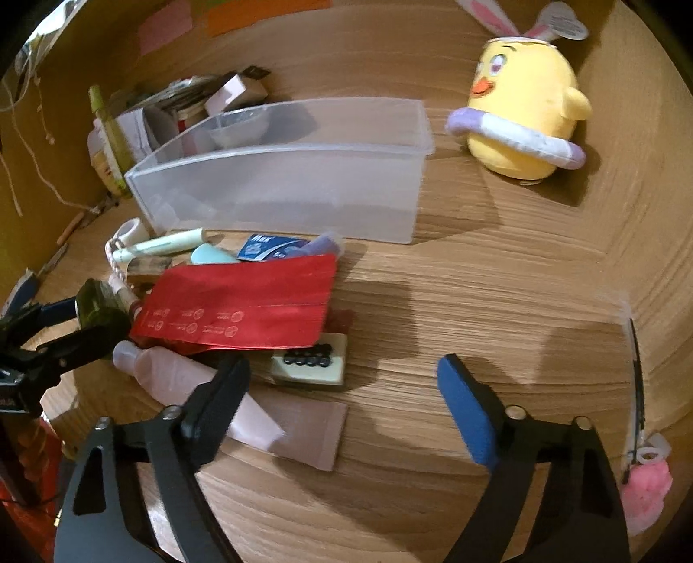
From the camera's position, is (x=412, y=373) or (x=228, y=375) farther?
(x=412, y=373)

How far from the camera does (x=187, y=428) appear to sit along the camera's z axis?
59mm

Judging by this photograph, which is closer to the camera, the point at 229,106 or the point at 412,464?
the point at 412,464

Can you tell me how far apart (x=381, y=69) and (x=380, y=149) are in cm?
28.3

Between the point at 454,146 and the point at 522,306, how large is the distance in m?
0.27

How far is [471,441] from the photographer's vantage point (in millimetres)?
70

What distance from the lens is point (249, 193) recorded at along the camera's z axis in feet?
0.58

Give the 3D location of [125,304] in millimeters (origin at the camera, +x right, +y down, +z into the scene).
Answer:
(-160, 13, 149)

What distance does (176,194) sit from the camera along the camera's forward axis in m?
0.19

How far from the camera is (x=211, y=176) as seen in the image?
0.17 m

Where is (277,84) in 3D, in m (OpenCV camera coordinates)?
(-0.101, -0.321, 0.325)

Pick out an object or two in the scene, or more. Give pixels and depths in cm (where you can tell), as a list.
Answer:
- pink tube (243, 412)
- red pouch (243, 303): 11.8 cm
- chick toy (524, 113): 16.0 cm

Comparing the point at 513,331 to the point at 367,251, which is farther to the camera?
the point at 367,251

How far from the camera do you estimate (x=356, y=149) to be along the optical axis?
0.440 ft

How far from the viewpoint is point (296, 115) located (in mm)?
259

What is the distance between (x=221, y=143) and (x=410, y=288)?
30.9 centimetres

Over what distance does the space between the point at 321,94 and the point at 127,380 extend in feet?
1.40

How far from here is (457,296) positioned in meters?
0.15
